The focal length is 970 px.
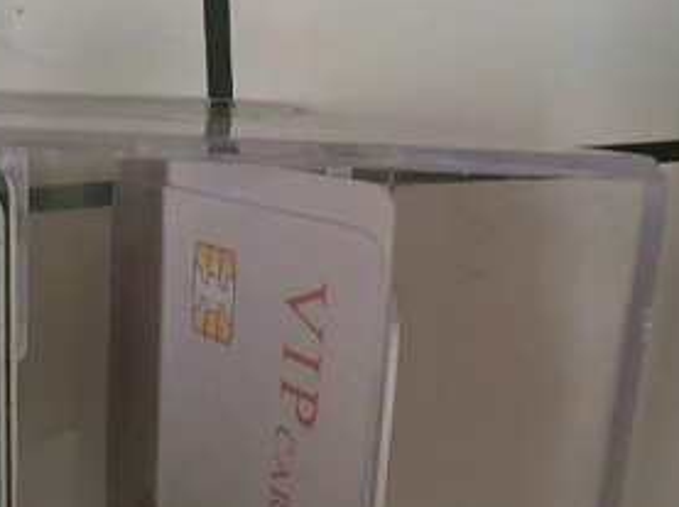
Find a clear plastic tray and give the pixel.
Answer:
(569, 405)

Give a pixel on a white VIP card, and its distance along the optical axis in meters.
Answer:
(265, 476), 0.109 meters

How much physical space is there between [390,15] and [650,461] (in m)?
0.099

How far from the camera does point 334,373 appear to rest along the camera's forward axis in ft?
0.326

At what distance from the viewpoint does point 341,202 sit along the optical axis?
0.320 ft

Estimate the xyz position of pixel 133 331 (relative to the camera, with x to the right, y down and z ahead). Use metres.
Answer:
(-0.030, 0.012, 0.141)

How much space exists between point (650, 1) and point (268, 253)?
0.100 m

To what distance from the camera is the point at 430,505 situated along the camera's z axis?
0.589 feet

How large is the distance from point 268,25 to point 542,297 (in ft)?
0.226

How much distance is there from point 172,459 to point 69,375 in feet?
0.114

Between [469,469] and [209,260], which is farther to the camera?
[469,469]

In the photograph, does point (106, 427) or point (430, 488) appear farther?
point (430, 488)

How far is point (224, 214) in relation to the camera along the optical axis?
0.372 feet

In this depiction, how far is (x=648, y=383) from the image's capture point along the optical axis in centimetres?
19.0

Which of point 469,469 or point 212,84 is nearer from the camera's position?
point 212,84

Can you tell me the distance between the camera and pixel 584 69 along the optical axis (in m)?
0.174

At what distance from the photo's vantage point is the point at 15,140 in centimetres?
14.1

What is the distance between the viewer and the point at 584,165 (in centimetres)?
17.7

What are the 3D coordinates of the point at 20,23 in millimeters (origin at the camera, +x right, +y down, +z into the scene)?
(-48, -34, 142)
